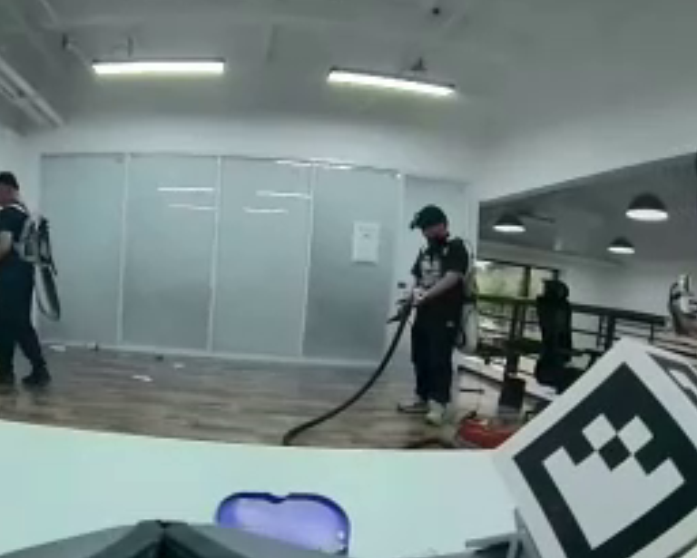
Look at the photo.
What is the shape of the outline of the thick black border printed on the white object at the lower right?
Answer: A tilted square.
If you measured from the camera, would the point near (284,521) or the point at (368,551) be closer?
Answer: That's the point near (284,521).
Pick the nearer of the point at (47,396) and the point at (194,243).
Answer: The point at (47,396) is nearer.
Who is nearer to the camera, the point at (88,434) or the point at (55,330)?
Answer: It looks like the point at (88,434) is nearer.
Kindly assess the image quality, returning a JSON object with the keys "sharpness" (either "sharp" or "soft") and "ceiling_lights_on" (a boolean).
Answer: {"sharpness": "soft", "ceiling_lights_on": true}
What's the distance from my viewpoint to the point at (289,515)? Round it.
Answer: I'd say 1 foot.
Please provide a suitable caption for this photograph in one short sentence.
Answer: Two people wearing backpack-style gear stand in a room with a wood-look floor, one of them holding a long dark hose.
